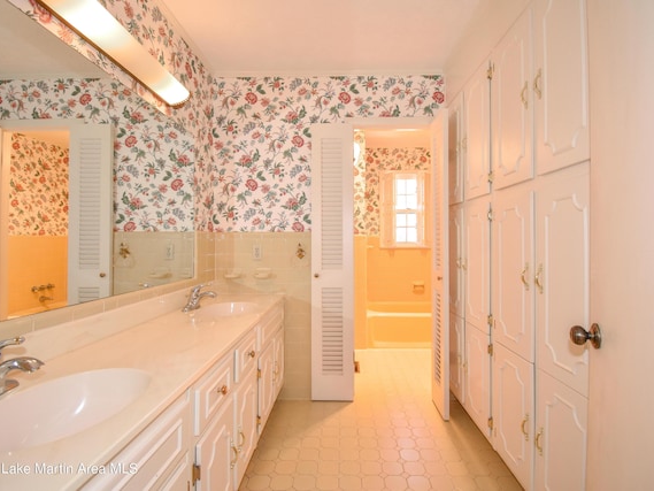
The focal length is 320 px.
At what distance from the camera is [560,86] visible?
44.9 inches

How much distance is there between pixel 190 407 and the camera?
0.95 m

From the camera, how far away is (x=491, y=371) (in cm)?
170

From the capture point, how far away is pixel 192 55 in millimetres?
2170

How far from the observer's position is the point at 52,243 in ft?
3.54

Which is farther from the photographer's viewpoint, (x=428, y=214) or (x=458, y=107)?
(x=428, y=214)

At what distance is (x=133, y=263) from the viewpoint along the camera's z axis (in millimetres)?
1547

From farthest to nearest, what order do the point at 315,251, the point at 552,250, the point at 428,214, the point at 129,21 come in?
the point at 428,214 → the point at 315,251 → the point at 129,21 → the point at 552,250

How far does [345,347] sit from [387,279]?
2167 millimetres

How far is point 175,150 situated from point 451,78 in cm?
192

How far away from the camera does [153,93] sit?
1718 millimetres

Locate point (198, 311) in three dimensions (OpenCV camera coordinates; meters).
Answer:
(-0.75, 0.38, 1.86)

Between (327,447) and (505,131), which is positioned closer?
(505,131)

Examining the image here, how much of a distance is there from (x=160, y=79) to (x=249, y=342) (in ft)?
4.64

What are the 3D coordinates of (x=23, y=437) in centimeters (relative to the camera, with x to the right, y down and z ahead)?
(-73, 46, 76)

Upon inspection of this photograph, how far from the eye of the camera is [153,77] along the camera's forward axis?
1618mm

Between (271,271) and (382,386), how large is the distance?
133cm

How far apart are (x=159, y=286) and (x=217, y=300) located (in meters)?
0.46

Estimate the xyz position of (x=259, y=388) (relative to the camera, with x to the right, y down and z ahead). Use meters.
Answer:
(-0.37, 0.77, 1.73)

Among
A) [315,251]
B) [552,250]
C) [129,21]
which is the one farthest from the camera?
[315,251]

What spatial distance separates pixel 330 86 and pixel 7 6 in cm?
188

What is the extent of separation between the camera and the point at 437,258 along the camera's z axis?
2.25 m

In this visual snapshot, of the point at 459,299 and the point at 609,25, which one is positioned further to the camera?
the point at 459,299
